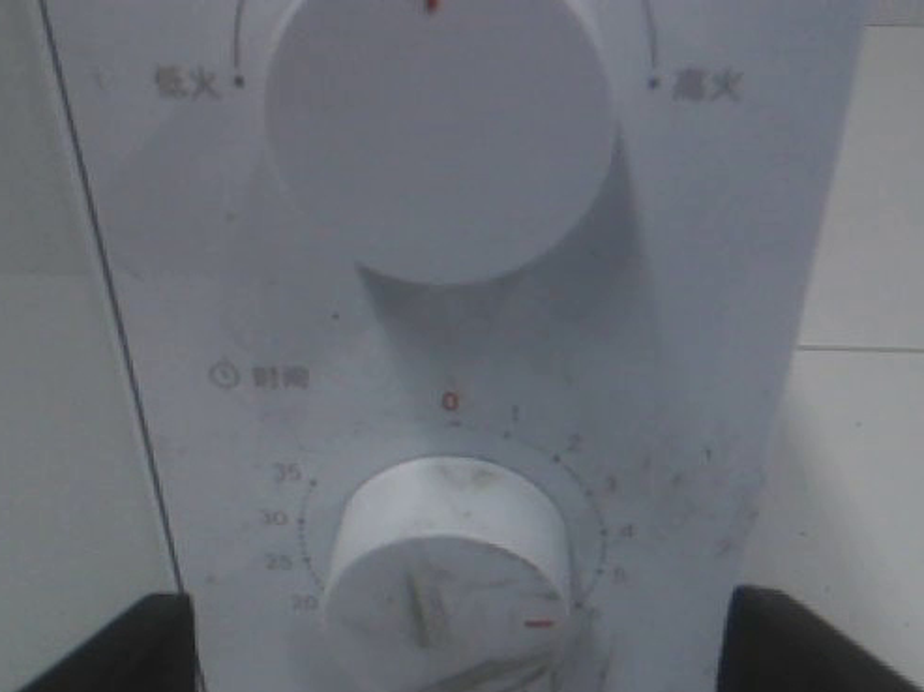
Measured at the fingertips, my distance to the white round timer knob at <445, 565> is 1.5 centimeters.
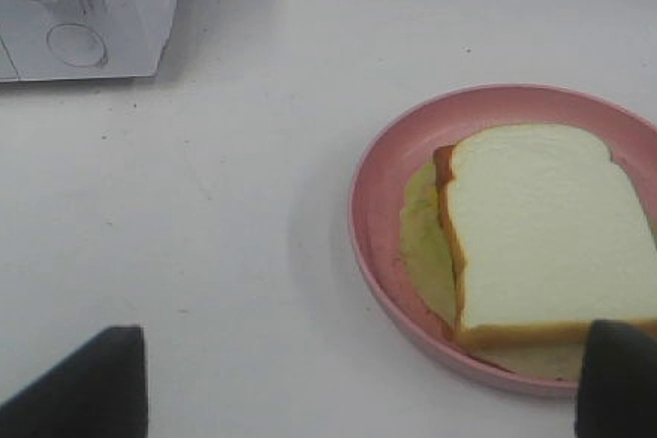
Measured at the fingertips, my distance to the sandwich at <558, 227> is 28.0 centimeters.
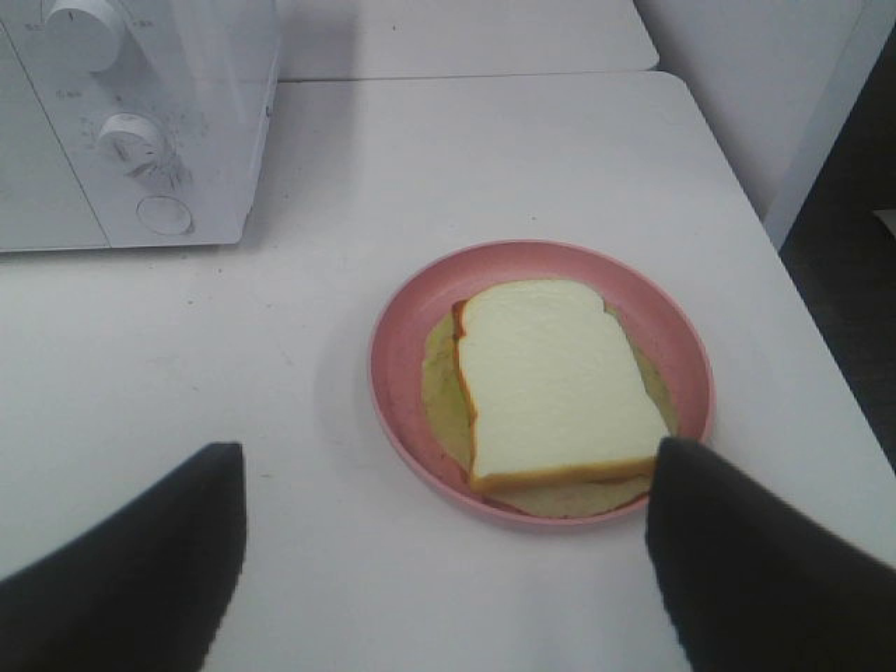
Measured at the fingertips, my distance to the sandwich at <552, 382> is 27.8 centimeters.
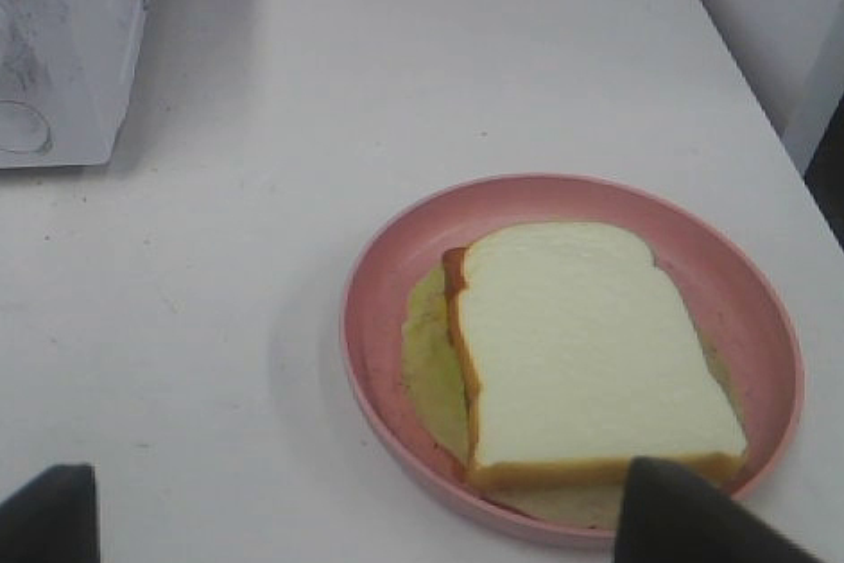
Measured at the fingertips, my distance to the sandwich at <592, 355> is 27.5 centimeters.
